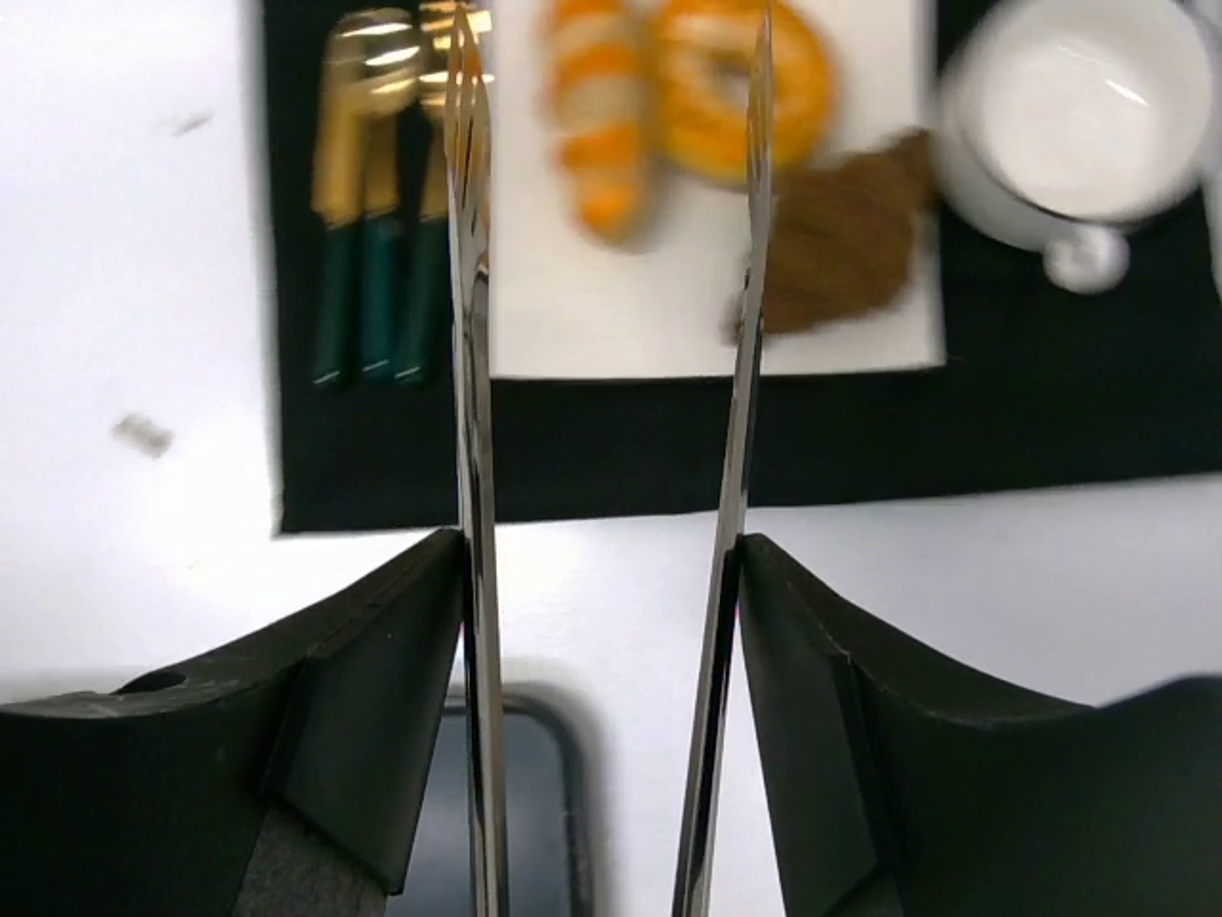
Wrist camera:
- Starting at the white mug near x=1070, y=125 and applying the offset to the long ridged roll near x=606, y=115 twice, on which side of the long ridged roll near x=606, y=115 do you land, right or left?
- left
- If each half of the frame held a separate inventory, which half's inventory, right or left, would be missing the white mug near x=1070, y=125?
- left
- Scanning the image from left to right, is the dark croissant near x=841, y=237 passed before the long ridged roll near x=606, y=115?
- no
